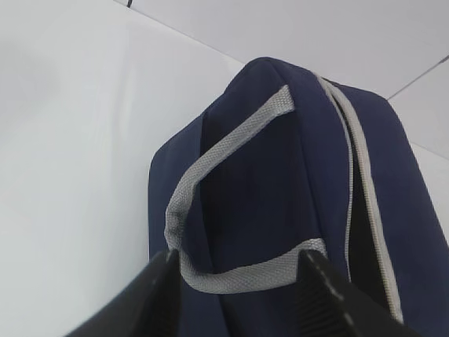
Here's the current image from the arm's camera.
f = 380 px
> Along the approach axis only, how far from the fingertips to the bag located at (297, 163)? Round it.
12cm ahead.
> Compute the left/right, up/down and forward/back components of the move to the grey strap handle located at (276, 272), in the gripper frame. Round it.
It's 2cm right, 5cm down and 8cm forward in the gripper's frame.
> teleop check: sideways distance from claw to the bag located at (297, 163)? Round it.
Approximately 4cm right.
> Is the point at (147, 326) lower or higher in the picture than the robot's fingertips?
The point at (147, 326) is lower in the picture.
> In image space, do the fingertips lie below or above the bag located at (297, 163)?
The fingertips appear below the bag located at (297, 163) in the 2D image.
